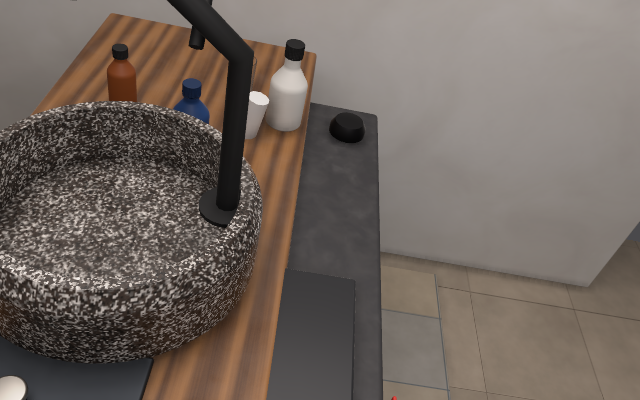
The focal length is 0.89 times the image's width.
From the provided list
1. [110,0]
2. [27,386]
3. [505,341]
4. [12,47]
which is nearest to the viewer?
[27,386]

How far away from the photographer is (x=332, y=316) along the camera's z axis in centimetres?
99.5

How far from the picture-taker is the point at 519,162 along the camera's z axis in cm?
205.4

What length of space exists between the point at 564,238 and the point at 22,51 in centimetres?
209.6

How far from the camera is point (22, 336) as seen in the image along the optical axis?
81.2 cm

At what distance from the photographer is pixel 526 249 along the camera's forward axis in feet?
7.696

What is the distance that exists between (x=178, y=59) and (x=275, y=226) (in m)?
0.635

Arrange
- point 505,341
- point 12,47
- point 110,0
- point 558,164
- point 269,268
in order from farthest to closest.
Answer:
point 505,341, point 558,164, point 12,47, point 110,0, point 269,268

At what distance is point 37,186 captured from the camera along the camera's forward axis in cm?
103.5

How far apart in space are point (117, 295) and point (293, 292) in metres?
0.339

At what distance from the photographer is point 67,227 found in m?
0.979

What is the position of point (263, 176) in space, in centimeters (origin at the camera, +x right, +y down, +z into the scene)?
(-12.1, -5.0, 122.8)

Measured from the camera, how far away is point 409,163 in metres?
2.088

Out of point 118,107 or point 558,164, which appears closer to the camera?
point 118,107

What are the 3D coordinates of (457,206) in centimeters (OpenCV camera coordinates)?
(53.1, 2.5, 221.3)

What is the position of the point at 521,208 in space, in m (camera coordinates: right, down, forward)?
(0.773, 0.033, 2.199)

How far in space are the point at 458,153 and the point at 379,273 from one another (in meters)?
1.049

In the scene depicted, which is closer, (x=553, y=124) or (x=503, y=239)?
(x=553, y=124)

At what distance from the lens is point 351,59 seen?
5.986ft

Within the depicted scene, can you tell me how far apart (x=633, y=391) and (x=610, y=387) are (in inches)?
3.54

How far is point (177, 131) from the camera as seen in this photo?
1081 millimetres

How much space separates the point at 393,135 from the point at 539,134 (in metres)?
0.498

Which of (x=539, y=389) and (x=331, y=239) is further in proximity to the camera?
(x=539, y=389)
